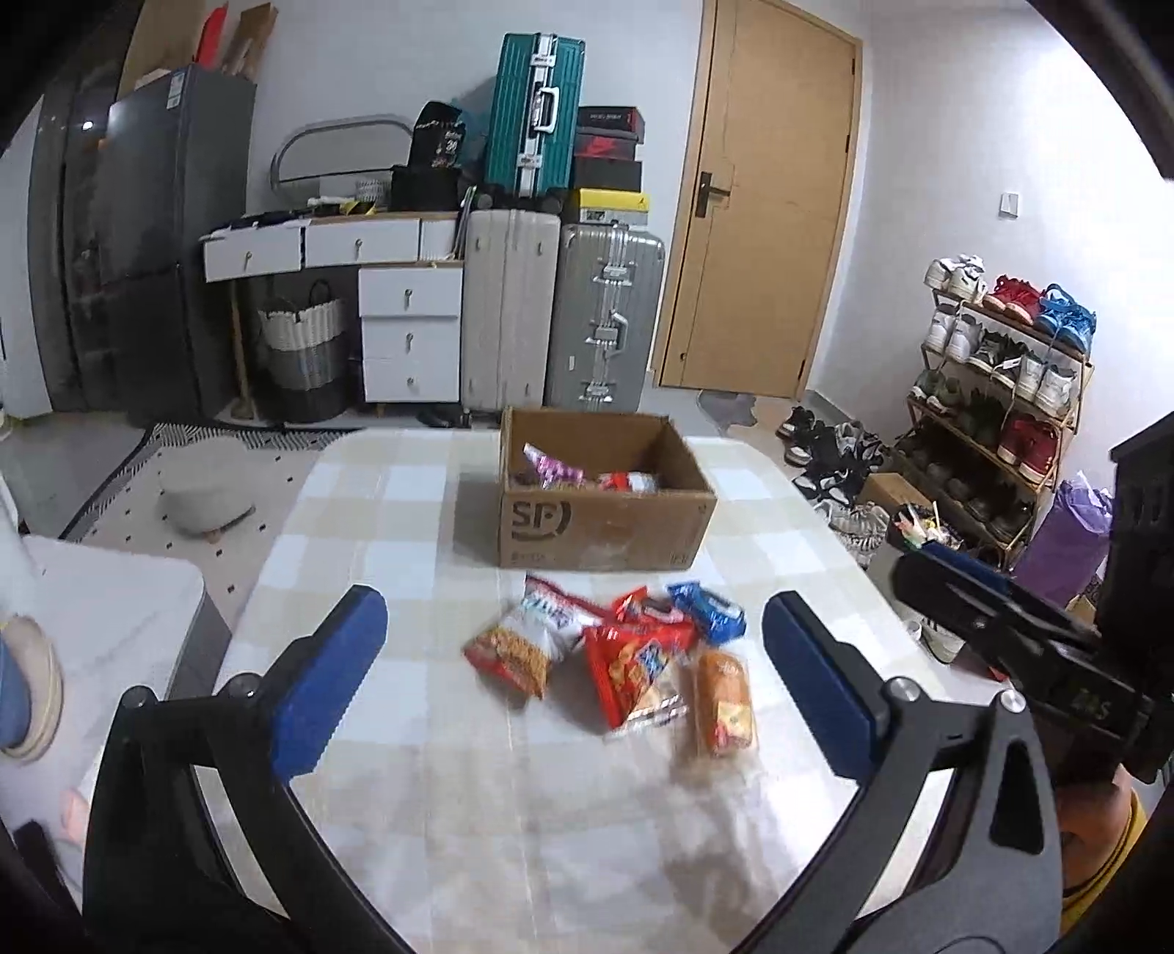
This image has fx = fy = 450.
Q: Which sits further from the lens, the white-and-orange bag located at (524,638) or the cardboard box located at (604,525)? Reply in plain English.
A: As for the cardboard box located at (604,525) and the white-and-orange bag located at (524,638), the farther away is the cardboard box.
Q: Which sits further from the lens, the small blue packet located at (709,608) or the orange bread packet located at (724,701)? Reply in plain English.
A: As for the orange bread packet located at (724,701) and the small blue packet located at (709,608), the farther away is the small blue packet.
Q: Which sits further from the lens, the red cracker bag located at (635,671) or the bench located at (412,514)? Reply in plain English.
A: As for the bench located at (412,514) and the red cracker bag located at (635,671), the farther away is the bench.
